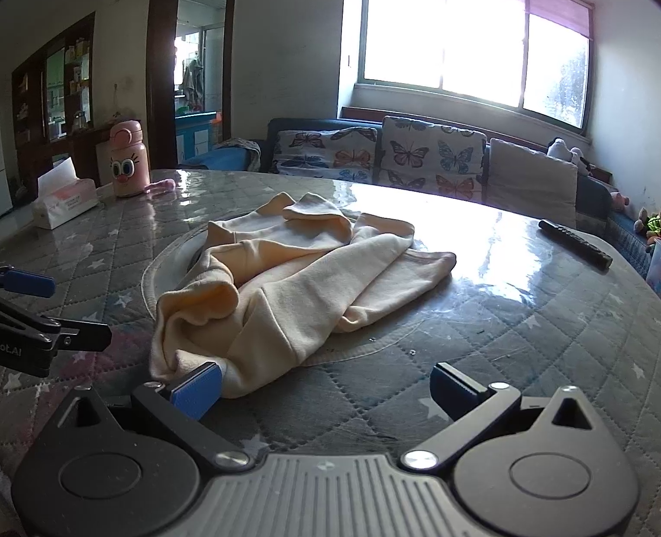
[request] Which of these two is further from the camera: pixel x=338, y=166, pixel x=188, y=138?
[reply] pixel x=188, y=138
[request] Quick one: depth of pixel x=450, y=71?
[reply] 7.2 ft
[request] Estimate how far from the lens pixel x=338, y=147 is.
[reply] 5.8 ft
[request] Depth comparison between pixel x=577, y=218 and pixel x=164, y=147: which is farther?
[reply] pixel x=164, y=147
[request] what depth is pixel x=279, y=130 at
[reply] 6.3 ft
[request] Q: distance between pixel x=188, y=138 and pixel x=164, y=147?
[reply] 2.2 ft
